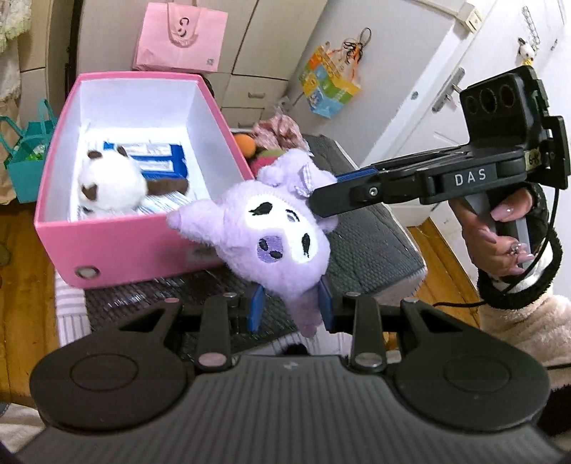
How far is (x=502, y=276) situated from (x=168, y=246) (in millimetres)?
299

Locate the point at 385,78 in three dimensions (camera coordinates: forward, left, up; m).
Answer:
(0.840, -0.363, 0.529)

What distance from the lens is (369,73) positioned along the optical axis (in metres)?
0.895

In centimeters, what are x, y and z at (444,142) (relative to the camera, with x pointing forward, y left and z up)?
(107.3, -74.8, 37.3)

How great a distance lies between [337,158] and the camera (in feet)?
1.934

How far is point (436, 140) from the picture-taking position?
103.5 cm

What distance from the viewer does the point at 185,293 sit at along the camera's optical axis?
261 millimetres

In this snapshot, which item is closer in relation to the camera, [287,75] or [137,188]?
[137,188]

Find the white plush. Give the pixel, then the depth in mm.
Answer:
(107, 185), 233 mm

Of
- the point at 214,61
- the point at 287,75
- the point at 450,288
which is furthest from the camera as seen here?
the point at 450,288

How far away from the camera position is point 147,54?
0.685m

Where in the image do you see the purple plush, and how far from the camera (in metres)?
[282,243], 0.136 metres

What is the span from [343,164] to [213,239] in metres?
0.494

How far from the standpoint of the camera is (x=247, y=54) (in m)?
1.038

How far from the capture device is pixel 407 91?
2.569 ft

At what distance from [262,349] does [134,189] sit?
8.71 inches

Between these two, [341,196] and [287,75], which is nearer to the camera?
[341,196]

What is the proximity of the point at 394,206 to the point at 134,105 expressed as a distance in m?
1.343

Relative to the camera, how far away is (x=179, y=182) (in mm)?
309
